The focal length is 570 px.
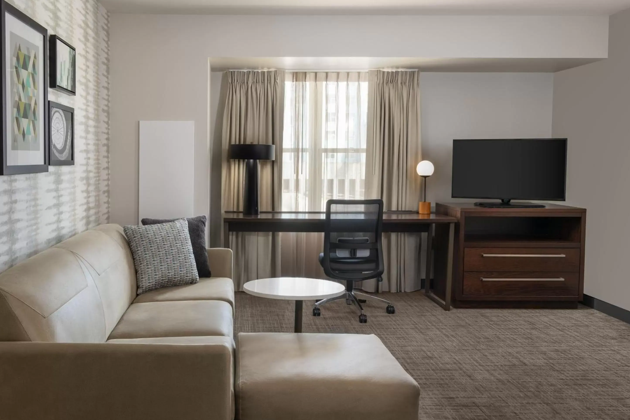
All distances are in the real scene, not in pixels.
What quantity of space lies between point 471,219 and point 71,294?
406 cm

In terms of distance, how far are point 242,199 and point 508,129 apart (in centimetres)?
271

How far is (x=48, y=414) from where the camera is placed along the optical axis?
6.29 feet

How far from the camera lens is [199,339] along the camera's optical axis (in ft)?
8.72

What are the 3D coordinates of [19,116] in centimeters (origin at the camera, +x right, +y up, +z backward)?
(-142, 45, -276)

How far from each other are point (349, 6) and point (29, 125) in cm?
262

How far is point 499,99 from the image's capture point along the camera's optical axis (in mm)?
5661

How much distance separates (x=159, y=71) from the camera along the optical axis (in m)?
4.77

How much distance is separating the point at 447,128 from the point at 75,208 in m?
3.53

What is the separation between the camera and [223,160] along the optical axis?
213 inches

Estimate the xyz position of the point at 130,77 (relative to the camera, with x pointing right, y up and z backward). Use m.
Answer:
(-1.52, 1.09, -4.74)

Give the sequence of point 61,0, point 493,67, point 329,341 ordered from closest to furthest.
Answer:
1. point 329,341
2. point 61,0
3. point 493,67

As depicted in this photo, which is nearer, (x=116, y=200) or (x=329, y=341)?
(x=329, y=341)

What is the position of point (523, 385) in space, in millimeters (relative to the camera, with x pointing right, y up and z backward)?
(1154, -971, -3169)

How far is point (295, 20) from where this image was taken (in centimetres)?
479

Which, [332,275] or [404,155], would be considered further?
[404,155]

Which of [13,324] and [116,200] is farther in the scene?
[116,200]

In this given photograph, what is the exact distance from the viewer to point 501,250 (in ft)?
16.1

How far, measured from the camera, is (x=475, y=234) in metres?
5.43

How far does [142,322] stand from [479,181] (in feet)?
11.1

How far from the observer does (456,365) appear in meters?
3.50

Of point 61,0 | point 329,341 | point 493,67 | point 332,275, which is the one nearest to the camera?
point 329,341

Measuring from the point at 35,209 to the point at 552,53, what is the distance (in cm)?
414
